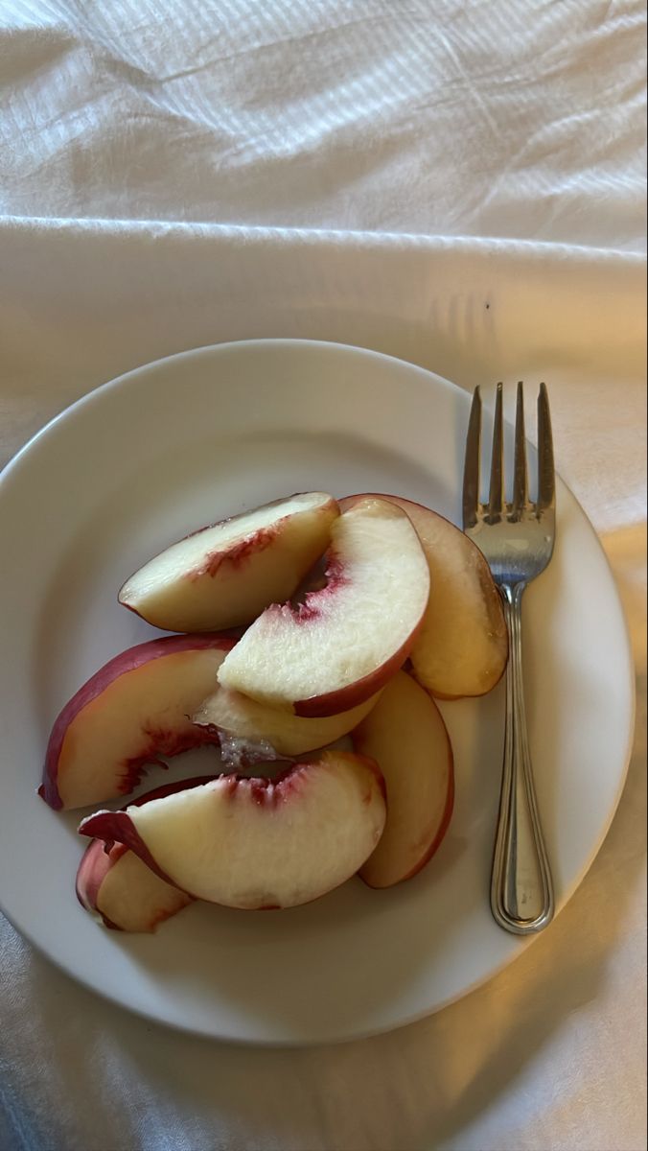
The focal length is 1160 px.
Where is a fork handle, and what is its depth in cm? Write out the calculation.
Pixel: (518, 807)
Edge pixels: (511, 586), (521, 931)
Size in pixels = sqrt((521 - 511)**2 + (931 - 586)**2) = 345 px
Actual size ~ 10.3 cm
Distance = focal length * actual size / size in pixels = 1160 * 10.3 / 345 = 34.6 cm
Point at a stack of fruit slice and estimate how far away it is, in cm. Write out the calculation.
Pixel: (279, 707)
Edge pixels: (85, 904), (458, 530)
Size in pixels = sqrt((458 - 85)**2 + (904 - 530)**2) = 528 px
Actual size ~ 15.6 cm
Distance = focal length * actual size / size in pixels = 1160 * 15.6 / 528 = 34.3 cm
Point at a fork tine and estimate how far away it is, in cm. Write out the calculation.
Pixel: (472, 461)
Edge pixels: (469, 526), (477, 385)
Size in pixels = sqrt((477 - 469)**2 + (526 - 385)**2) = 141 px
Actual size ~ 4.7 cm
Distance = focal length * actual size / size in pixels = 1160 * 4.7 / 141 = 38.7 cm
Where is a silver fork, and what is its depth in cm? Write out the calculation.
Pixel: (510, 572)
Edge pixels: (500, 387), (523, 931)
Size in pixels = sqrt((523 - 500)**2 + (931 - 387)**2) = 544 px
Actual size ~ 17.2 cm
Distance = focal length * actual size / size in pixels = 1160 * 17.2 / 544 = 36.7 cm
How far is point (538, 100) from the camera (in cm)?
44.5
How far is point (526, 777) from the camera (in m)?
0.35
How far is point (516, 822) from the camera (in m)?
0.35
